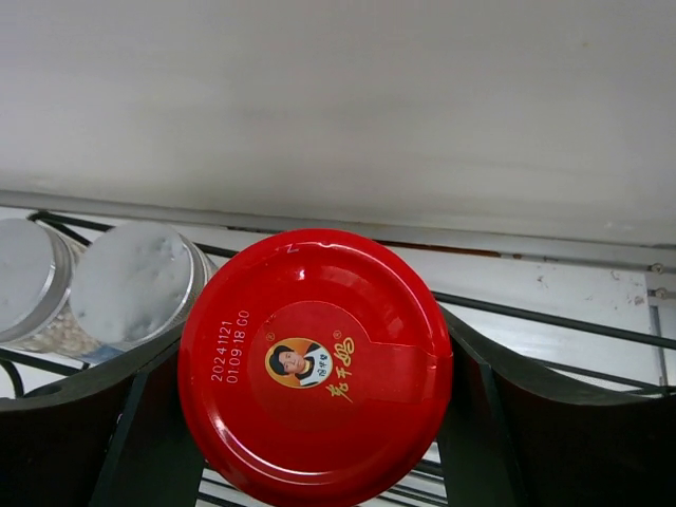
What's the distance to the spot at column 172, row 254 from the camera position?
19 centimetres from the camera.
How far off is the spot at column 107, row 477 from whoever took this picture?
The depth is 7 centimetres.
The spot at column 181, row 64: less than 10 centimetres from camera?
No.
